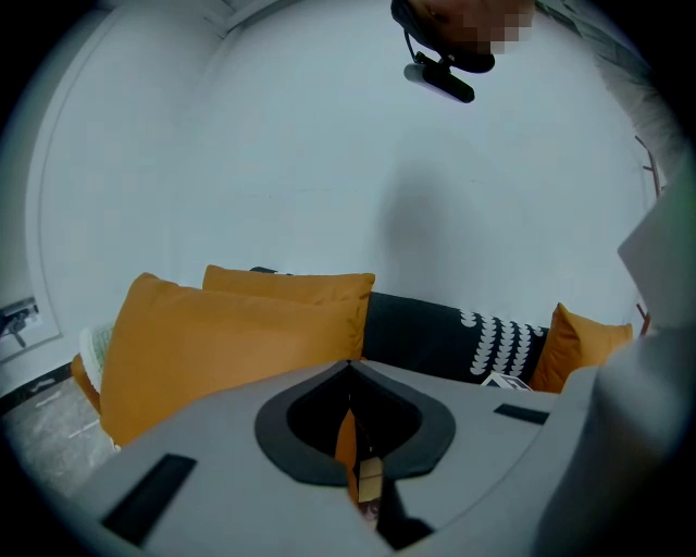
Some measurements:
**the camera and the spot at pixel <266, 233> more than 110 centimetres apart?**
no

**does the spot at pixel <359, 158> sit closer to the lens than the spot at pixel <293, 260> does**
yes

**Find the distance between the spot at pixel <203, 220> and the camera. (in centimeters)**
Relative to the camera, the spot at pixel <203, 220> sits at a depth of 72.1 centimetres.

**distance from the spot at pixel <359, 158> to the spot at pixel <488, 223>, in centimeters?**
The spot at pixel <359, 158> and the spot at pixel <488, 223> are 44.6 centimetres apart.

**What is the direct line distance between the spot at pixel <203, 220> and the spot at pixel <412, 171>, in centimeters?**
The distance from the spot at pixel <203, 220> to the spot at pixel <412, 171> is 104.6 centimetres.

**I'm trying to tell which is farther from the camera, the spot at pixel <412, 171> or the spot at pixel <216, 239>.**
Of the spot at pixel <412, 171> and the spot at pixel <216, 239>, the one farther from the camera is the spot at pixel <216, 239>.

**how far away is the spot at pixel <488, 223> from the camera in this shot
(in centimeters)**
Along the camera's viewing axis, the spot at pixel <488, 223> is 38.3 centimetres out.

